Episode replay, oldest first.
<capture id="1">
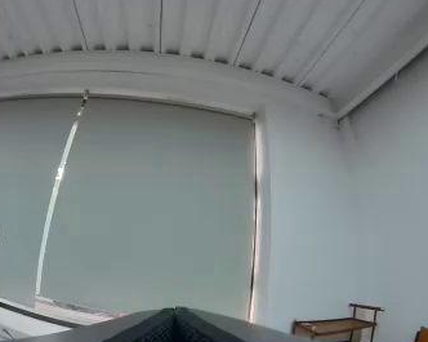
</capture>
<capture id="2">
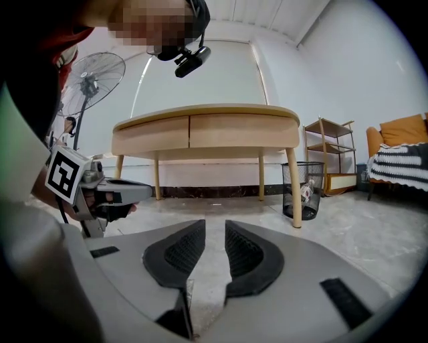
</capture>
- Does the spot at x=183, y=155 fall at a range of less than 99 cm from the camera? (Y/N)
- Y.
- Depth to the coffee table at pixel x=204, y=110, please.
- Approx. 29.8 cm.
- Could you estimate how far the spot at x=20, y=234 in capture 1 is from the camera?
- Approx. 103.3 cm.
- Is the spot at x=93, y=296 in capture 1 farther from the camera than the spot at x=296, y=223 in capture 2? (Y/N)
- Y.
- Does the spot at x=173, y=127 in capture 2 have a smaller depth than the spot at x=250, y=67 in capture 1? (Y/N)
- Y.
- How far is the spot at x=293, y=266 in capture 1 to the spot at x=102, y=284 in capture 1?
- Approx. 148.5 cm.
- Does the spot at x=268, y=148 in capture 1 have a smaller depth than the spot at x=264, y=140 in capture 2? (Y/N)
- N.
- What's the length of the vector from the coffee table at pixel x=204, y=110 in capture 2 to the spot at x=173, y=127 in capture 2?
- Approx. 12.1 cm.
